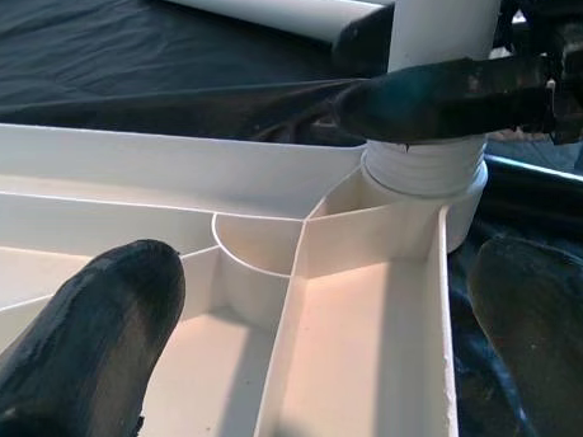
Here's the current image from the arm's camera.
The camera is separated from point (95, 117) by 14.8 inches.
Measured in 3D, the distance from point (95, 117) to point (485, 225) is 10.9 inches.
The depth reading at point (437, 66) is 7.1 inches.
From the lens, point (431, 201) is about 8.6 inches away.
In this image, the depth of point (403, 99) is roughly 7.0 inches.
